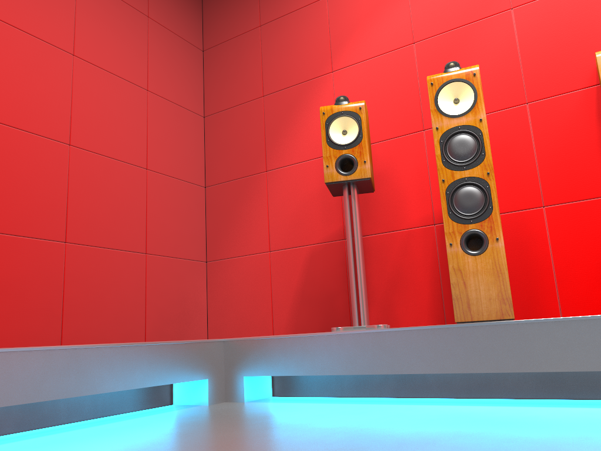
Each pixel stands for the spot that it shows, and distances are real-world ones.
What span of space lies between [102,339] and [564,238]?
7.30ft

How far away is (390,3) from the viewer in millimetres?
2913

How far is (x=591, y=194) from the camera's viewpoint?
2.23m

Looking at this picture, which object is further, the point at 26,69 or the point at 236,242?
the point at 236,242

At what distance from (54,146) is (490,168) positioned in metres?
2.01

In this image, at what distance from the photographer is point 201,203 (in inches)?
134

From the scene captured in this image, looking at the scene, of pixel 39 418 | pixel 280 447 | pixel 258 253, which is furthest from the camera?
pixel 258 253

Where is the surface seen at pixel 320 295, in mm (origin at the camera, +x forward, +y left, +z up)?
(2861, -111, -382)

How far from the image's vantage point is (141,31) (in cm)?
318

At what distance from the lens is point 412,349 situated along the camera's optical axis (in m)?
1.74

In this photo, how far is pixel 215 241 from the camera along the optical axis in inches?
131

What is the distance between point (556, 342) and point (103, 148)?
234 centimetres

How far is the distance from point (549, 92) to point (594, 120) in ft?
0.78

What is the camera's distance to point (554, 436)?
111cm

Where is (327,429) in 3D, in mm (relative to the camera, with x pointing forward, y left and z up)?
(1349, -71, -529)

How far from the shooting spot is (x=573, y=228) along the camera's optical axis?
225 cm

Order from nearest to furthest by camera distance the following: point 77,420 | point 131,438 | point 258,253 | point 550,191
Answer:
1. point 131,438
2. point 77,420
3. point 550,191
4. point 258,253

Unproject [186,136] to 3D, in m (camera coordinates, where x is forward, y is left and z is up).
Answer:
(3.38, 0.74, 0.58)

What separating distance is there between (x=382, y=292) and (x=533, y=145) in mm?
1004

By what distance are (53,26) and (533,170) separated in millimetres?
2460

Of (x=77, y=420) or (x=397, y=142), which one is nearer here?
(x=77, y=420)

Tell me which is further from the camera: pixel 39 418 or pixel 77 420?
pixel 77 420

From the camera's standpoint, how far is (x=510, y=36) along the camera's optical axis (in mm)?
2521
